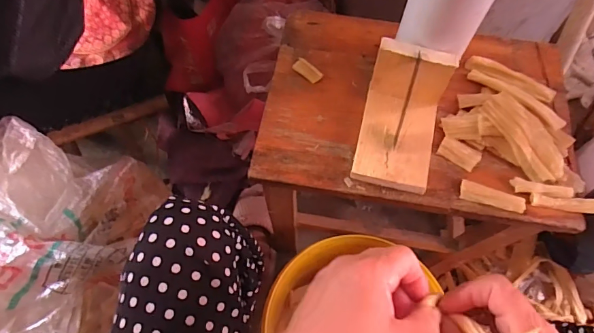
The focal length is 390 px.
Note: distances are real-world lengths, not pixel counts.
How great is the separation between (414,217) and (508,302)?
0.557 meters

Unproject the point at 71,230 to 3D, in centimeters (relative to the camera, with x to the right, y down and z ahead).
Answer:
(-30.6, 8.7, 54.3)

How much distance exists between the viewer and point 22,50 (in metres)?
0.439

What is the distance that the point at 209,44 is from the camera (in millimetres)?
730

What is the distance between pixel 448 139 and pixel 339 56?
163 millimetres

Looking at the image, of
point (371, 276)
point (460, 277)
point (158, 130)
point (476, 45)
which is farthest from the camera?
point (158, 130)

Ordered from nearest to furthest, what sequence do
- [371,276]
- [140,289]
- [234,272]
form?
[371,276], [140,289], [234,272]

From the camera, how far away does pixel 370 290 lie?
24.0 cm

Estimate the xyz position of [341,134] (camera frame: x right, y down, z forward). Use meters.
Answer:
(0.050, -0.035, 0.435)

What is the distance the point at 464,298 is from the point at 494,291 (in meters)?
0.020

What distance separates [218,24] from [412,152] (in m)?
0.481

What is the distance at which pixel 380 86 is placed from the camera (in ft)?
1.400

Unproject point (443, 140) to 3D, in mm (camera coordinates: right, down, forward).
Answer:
(157, -28, 421)

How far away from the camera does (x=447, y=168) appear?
16.21 inches

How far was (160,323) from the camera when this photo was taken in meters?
0.317

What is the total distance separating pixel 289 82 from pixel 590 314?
2.208ft

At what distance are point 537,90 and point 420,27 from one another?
0.596 feet

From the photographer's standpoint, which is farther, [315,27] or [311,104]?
[315,27]

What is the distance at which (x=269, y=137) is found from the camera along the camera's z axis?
0.433 m

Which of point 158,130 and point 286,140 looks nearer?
point 286,140

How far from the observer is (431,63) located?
0.379 m

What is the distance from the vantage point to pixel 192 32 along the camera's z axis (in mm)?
703

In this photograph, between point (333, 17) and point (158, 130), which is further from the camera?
point (158, 130)
